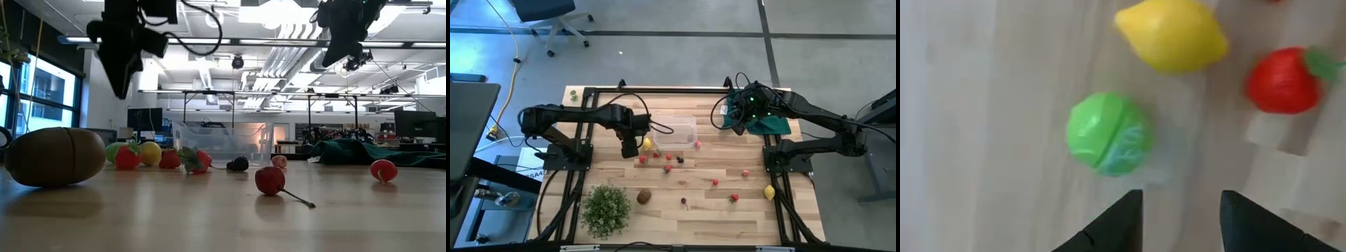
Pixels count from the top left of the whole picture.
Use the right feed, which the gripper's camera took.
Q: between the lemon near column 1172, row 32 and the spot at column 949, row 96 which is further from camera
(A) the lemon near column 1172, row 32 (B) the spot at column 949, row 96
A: (B)
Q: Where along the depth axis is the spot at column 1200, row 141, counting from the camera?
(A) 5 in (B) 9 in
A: (B)
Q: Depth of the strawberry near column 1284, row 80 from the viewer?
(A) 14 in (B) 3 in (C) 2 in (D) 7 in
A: (D)
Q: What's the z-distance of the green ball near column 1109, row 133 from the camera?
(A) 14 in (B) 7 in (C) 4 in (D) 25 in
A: (B)
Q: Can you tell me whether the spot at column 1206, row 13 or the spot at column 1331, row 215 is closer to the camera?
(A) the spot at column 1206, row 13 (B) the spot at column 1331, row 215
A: (A)
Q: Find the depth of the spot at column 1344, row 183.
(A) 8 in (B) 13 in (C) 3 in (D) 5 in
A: (A)
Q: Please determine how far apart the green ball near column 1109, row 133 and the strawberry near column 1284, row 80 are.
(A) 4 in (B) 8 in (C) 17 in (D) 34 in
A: (A)
